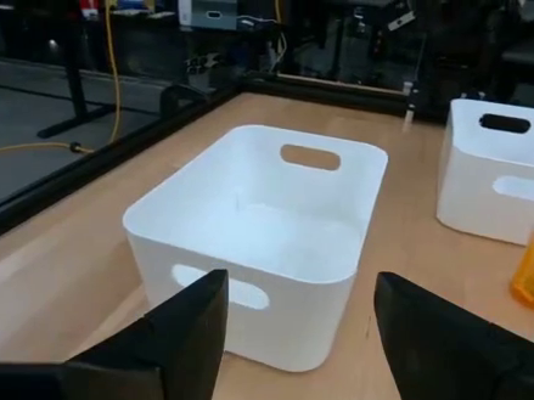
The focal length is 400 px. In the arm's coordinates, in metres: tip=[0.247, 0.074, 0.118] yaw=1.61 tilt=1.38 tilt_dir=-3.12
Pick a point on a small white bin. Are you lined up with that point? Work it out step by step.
Small white bin: pixel (516, 175)
Where the gripper would land if lowered vertically: below the picture
Error right in the picture ≈ 0.207 m
Error up in the picture ≈ 0.225 m
Picture right, in the arm's axes = (cos(yaw), sin(yaw)) = (cos(1.61), sin(1.61)) = (-0.039, 0.999)
Picture up, in the arm's axes = (-sin(yaw), cos(yaw)) = (-0.999, -0.039)
Move = error right × picture right + error up × picture up = 0.207 × (-0.039, 0.999) + 0.225 × (-0.999, -0.039) = (-0.233, 0.198) m
Target = tip + move = (0.247, 0.074) + (-0.233, 0.198) = (0.014, 0.272) m
Distance to move = √((-0.233)² + 0.198²) = 0.306 m
Lined up (within 0.02 m)? 0.306 ≥ 0.02, so no
